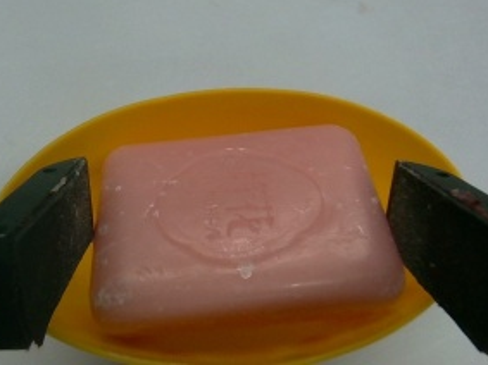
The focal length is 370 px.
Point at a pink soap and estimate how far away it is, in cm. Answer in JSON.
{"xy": [244, 231], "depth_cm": 9.6}
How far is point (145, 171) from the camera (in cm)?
10.3
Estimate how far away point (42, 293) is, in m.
0.069
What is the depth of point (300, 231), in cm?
9.5
